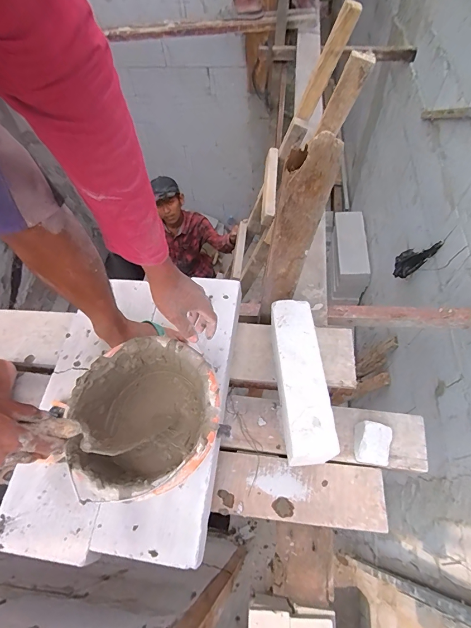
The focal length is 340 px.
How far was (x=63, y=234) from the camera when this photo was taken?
1.515 feet

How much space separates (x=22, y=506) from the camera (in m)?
0.646

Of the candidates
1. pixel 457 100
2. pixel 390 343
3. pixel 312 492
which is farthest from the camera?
pixel 390 343

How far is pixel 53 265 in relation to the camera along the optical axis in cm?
47.8

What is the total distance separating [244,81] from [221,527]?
3.187 m

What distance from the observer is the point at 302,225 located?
565 millimetres

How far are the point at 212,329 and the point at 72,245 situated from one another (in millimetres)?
255

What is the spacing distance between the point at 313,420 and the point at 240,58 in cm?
253.9

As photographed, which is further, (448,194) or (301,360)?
(448,194)

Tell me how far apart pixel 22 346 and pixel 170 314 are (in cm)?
59.8

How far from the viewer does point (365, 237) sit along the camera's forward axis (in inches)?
94.46

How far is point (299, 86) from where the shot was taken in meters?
1.719

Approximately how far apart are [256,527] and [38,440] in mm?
2310

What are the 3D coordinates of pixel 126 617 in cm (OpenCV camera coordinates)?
(-20.5, 57.5, 63.4)

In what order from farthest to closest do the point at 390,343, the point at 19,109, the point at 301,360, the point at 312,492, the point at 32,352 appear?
the point at 390,343
the point at 32,352
the point at 312,492
the point at 301,360
the point at 19,109

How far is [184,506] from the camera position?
614 millimetres

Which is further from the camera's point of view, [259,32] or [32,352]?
[259,32]

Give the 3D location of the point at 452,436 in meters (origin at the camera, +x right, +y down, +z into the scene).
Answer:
(0.744, 0.420, 1.150)

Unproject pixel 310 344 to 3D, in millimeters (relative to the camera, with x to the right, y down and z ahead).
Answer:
(138, 56, 618)

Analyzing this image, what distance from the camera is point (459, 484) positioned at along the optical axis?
1.086 metres

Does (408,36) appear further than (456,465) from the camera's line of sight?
Yes

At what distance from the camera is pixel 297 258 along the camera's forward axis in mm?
662

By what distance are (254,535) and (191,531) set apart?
2022 millimetres
